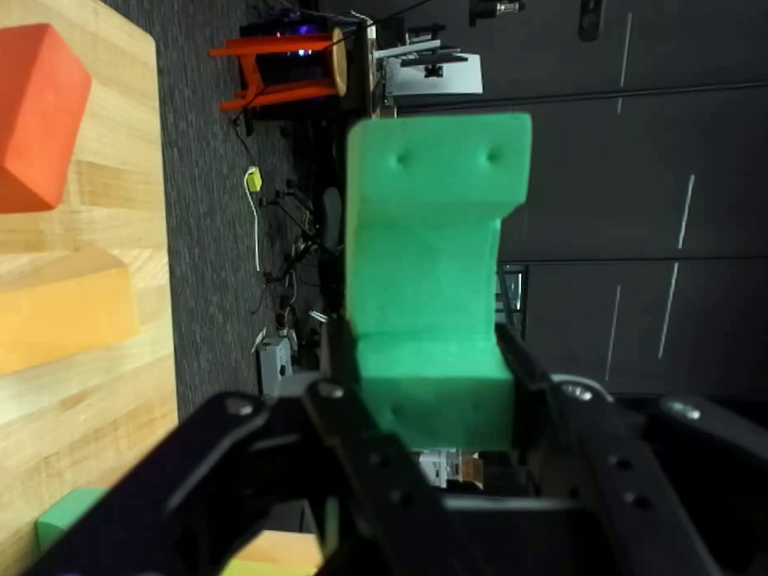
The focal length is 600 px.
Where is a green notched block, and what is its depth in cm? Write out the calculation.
Position in the image: (426, 270)
Edges: (434, 449), (439, 117)
Apparent span = sqrt((439 - 434)^2 + (449 - 117)^2) = 332 px
Actual span ≈ 7.9 cm
Depth = focal length * actual span / apparent span = 600 * 7.9 / 332 = 14.3 cm
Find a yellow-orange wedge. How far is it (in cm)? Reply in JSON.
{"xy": [55, 313], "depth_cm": 27.9}
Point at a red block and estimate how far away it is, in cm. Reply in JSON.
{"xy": [11, 122], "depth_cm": 23.7}
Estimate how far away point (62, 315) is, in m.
0.281
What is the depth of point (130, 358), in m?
0.396
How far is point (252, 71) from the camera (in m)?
3.328
